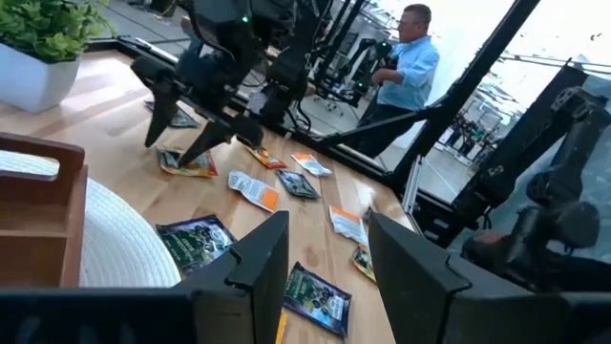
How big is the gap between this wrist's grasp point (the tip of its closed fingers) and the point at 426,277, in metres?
0.045

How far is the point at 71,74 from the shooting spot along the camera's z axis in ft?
1.251

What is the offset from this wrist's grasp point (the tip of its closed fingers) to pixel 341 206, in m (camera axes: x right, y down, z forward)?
(0.054, 0.043, 0.484)

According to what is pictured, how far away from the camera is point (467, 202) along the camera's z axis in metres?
0.845

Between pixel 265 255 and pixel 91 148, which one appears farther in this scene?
pixel 91 148

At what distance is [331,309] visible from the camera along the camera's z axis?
0.328 m

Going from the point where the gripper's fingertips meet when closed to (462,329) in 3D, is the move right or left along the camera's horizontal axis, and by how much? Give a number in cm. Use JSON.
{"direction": "right", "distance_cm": 1.8}

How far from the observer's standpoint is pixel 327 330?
0.996 feet

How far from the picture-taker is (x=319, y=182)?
64.2cm

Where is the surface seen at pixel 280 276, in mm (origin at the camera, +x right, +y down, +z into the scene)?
(-8, 28, 84)

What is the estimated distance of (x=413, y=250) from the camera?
7.7 cm

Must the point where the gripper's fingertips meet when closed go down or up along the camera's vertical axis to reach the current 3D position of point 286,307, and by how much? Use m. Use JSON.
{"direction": "down", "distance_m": 0.111}

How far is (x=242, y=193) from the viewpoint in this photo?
0.439 metres

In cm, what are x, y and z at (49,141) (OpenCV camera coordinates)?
(-20.1, -2.5, 23.8)

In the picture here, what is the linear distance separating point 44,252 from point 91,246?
5.2cm

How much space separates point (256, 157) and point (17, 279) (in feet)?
1.329

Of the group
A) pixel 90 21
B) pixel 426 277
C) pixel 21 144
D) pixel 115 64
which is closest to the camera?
pixel 426 277

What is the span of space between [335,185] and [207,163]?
11.73 inches

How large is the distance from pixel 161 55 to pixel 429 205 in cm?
79.3

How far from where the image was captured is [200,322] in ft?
0.114

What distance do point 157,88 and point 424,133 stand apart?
595mm

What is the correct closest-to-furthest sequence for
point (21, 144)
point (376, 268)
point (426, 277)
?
1. point (426, 277)
2. point (376, 268)
3. point (21, 144)

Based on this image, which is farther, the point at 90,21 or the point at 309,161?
the point at 309,161

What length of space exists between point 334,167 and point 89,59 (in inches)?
22.01

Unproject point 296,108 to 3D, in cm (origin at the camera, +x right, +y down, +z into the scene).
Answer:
(-3.0, -17.4, 81.6)

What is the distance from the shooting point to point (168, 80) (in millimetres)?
409

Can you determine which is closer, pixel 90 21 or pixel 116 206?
pixel 116 206
